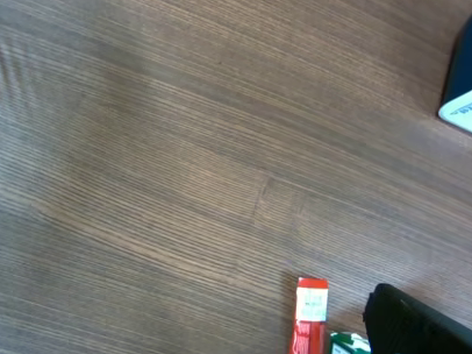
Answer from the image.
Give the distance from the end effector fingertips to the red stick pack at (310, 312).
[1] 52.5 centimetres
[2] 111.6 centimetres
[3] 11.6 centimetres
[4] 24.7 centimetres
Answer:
4
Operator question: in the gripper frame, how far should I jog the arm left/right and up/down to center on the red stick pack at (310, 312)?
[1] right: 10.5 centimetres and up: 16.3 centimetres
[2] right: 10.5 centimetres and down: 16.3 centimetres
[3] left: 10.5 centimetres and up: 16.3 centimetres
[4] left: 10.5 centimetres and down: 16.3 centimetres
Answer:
2
